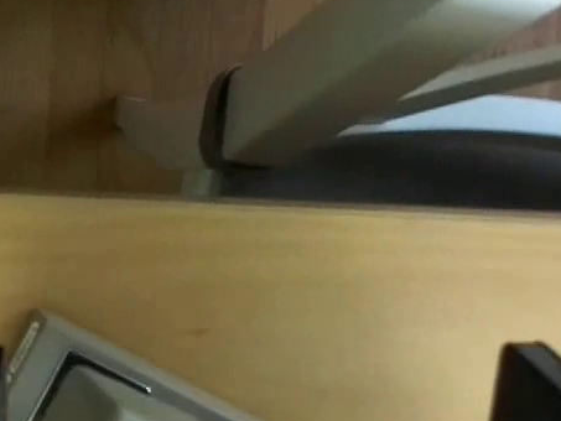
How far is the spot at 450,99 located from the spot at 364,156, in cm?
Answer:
About 6.1 cm.
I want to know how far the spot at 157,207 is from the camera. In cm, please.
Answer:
The camera is 24.7 cm from the spot at 157,207.
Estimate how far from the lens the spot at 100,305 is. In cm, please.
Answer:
That's 24.3 cm.
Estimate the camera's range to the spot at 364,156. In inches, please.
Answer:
I'd say 20.2 in.
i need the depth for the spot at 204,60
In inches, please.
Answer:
39.5 in or so.
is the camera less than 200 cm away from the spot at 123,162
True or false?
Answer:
true
